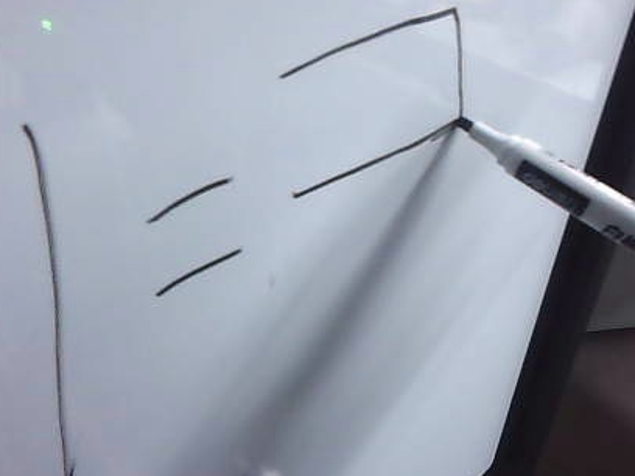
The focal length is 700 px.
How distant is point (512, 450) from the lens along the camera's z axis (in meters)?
0.52

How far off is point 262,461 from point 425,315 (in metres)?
0.10

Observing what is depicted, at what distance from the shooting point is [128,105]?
18.4 centimetres

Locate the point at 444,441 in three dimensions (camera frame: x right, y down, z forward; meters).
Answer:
(0.079, 0.127, 0.438)

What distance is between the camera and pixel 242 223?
229 millimetres

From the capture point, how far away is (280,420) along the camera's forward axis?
30.4cm

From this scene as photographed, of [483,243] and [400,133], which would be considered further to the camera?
[483,243]

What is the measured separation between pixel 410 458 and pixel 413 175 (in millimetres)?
211

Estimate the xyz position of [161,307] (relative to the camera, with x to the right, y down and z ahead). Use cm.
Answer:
(-4.9, 2.2, 22.6)

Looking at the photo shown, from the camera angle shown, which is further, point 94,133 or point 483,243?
point 483,243

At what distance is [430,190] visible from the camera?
0.939ft

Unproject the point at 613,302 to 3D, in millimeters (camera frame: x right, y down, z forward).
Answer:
(651, 142, 1519)

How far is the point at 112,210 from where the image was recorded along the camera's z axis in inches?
7.75

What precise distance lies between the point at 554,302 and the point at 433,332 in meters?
0.11

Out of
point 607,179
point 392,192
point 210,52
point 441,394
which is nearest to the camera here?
point 210,52

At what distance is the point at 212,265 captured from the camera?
23.0 centimetres

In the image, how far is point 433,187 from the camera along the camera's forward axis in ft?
0.94

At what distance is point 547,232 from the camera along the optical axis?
0.38 metres

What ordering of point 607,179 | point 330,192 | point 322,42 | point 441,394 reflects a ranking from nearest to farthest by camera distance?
point 322,42
point 330,192
point 607,179
point 441,394

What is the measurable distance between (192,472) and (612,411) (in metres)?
1.34

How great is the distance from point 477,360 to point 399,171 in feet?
0.59

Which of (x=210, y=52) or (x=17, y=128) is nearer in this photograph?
(x=17, y=128)
